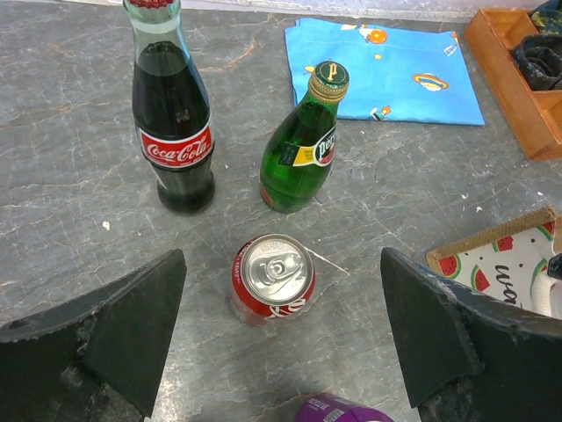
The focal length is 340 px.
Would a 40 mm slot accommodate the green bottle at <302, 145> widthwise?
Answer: Nope
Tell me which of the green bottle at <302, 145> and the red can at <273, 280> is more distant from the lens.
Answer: green bottle
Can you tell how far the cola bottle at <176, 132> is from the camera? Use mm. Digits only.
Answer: 238
